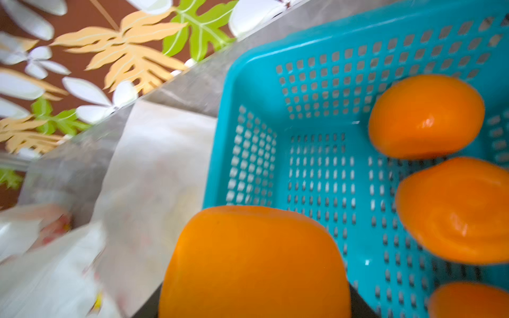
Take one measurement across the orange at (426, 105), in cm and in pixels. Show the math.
Actual size: about 6.8 cm
Edge pixels: (426, 75), (426, 158)
Size in pixels = 158 - 75 = 83 px
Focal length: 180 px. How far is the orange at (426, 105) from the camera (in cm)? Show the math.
Distance = focal length * actual size / size in pixels = 180 * 6.8 / 83 = 14.7 cm
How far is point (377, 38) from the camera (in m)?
0.143
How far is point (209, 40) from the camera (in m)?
0.378
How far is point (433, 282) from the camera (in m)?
0.159
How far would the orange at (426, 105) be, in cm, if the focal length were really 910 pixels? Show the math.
Distance = focal length * actual size / size in pixels = 910 * 6.8 / 83 = 74.6 cm
